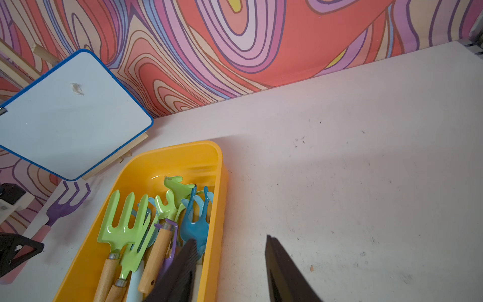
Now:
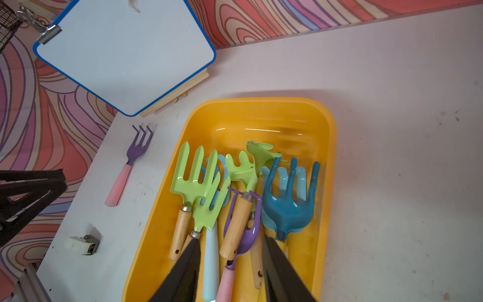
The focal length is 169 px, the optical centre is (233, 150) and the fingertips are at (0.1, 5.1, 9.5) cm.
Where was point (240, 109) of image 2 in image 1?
[166, 156]
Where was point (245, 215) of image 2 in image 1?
[164, 243]
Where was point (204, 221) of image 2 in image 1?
[130, 265]
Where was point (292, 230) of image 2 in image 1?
[203, 246]
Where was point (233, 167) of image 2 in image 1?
[162, 207]
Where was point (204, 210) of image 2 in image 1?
[131, 254]
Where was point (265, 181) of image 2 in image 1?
[185, 211]
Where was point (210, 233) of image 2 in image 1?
[134, 274]
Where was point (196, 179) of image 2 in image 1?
[126, 224]
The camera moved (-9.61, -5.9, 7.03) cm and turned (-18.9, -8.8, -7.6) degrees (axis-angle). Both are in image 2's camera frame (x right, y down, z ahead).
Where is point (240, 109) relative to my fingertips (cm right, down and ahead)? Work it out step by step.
Match in image 1: (166, 156)
Lens distortion: small
Without the rotation = (166, 156) rotated by (18.9, 8.8, 7.6) degrees = (196, 92)
Disparity in x = 196 - 240 = -44 px
Pixels from centre = 196 - 233 = -37 px
Depth = (focal length * move right - pixels from centre * move ahead) / disparity = (169 * (-9.61) - (-37) * 7.03) / (-44) = (-1624.09 - (-260.11)) / (-44) = -1363.98 / (-44) = 31.0 cm
Right of the camera ~ 1.3 cm
Down from the camera ~ -7.1 cm
From the fingertips = (right, down, depth) - fingertips = (1.3, -7.1, 31.0) - (0.1, 5.1, 9.5) = (1.2, -12.2, 21.5) cm
Between the fingers? no
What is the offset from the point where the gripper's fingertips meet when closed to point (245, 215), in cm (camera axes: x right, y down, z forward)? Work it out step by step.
Match in image 1: (164, 243)
Lens distortion: small
Without the rotation = (164, 243) rotated by (18.9, 8.8, 7.6) degrees = (192, 170)
Disparity in x = 192 - 245 = -53 px
Pixels from centre = 192 - 233 = -41 px
Depth = (focal length * move right - pixels from centre * move ahead) / disparity = (169 * (-9.61) - (-41) * 7.03) / (-53) = (-1624.09 - (-288.23)) / (-53) = -1335.86 / (-53) = 25.2 cm
Right of the camera ~ 1.8 cm
Down from the camera ~ 8.9 cm
From the fingertips = (right, down, depth) - fingertips = (1.8, 8.9, 25.2) - (0.1, 5.1, 9.5) = (1.7, 3.8, 15.7) cm
Between the fingers? no
